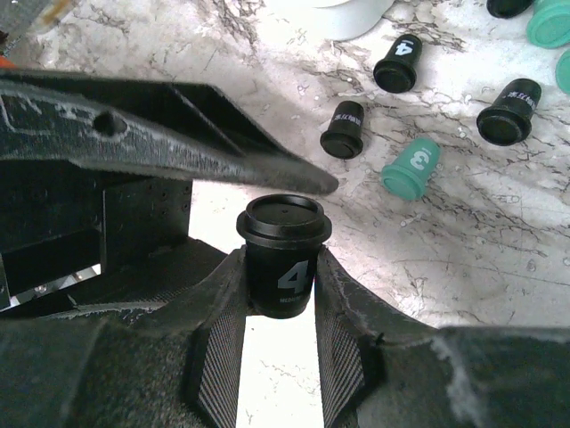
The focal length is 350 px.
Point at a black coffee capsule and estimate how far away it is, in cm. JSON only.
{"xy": [503, 124], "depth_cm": 24.7}
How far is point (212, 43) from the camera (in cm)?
39.1
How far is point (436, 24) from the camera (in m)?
0.312
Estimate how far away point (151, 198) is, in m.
0.165
